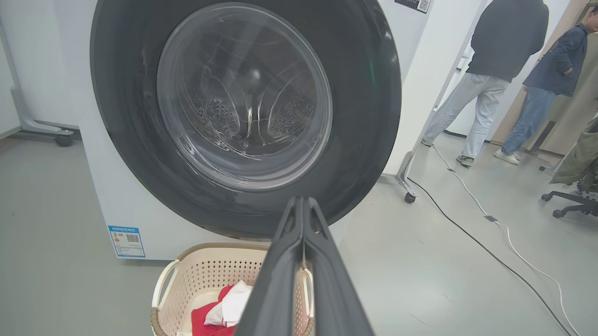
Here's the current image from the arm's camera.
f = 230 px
- what depth is the surface at (x=413, y=100) at
I need it in inches.
- ~39.3 in
- Camera distance of the surface at (x=248, y=206)? I need it in inches.
- ~18.2 in
- What's the camera's distance to the surface at (x=61, y=144)? I need it in inches.
- ~34.5 in
- what depth is the surface at (x=81, y=30) at
I need it in inches.
- ~12.4 in
- Figure out whether the surface at (x=402, y=18) or the surface at (x=128, y=17) is nearer the camera.
- the surface at (x=128, y=17)
- Give me the depth of the surface at (x=59, y=160). I need it in inches.
- ~30.9 in
- how far the surface at (x=413, y=100) from the surface at (x=81, y=30)
I need it in inches.
- ~42.1 in
